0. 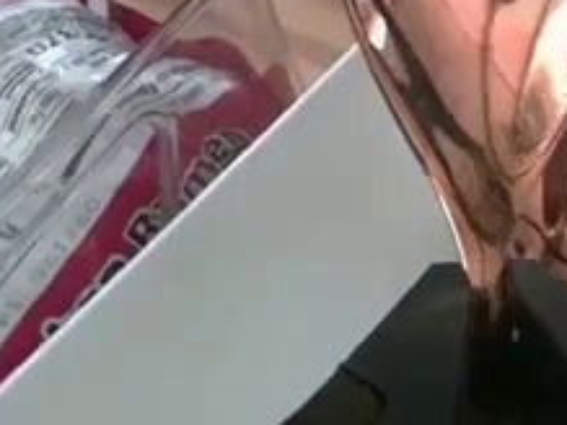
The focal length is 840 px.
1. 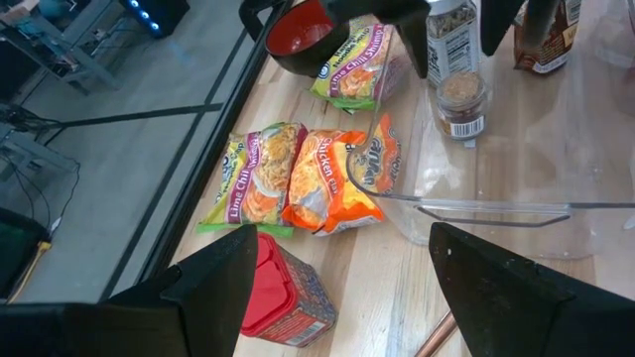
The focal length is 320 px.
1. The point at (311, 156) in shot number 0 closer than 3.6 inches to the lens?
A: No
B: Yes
A
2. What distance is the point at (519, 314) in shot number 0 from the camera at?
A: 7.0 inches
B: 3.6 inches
B
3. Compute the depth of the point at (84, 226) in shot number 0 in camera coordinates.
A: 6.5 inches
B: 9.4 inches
A
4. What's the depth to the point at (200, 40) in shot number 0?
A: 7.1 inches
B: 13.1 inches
A
